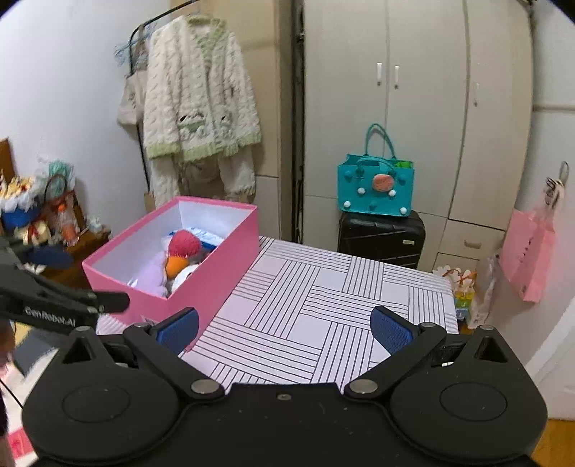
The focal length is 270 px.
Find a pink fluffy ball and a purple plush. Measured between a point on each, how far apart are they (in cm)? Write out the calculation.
Pink fluffy ball: at (184, 244), depth ≈ 46.6 cm
Purple plush: at (146, 284), depth ≈ 47.1 cm
Offset in the image plane ≈ 11.6 cm
Depth offset = 47.1 - 46.6 = 0.5 cm
Straight-line distance = sqrt(offset in the image plane^2 + depth offset^2) = sqrt(11.6^2 + 0.5^2) = 11.6 cm
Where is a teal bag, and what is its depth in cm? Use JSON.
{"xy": [372, 185], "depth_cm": 95.7}
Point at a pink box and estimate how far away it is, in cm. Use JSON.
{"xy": [110, 268], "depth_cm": 41.1}
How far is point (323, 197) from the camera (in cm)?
123.0
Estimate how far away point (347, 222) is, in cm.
102.5
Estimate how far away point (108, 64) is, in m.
0.950
